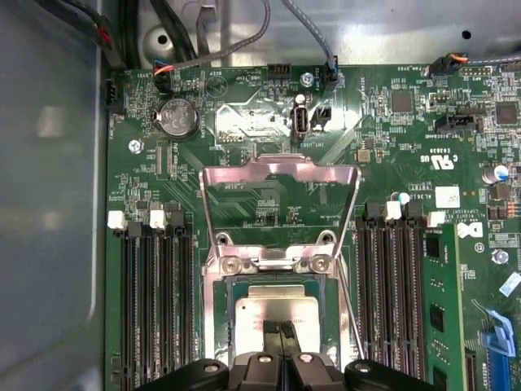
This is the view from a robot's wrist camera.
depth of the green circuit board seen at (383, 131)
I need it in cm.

Approximately 17.6 centimetres.

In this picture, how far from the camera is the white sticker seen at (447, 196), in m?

I'd say 0.174 metres.

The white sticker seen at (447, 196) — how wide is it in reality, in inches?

Around 0.5 inches, I'd say.

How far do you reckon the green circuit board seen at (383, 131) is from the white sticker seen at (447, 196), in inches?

Around 2.0 inches.

